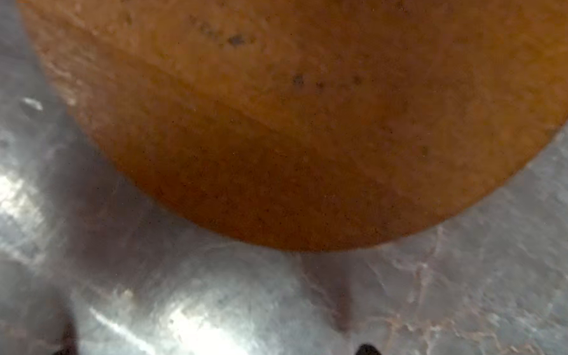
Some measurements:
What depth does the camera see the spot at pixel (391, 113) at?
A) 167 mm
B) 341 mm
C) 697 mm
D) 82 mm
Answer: D)
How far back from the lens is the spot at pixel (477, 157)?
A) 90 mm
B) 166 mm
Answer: A)
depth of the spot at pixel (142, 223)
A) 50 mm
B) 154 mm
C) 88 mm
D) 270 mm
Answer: C)
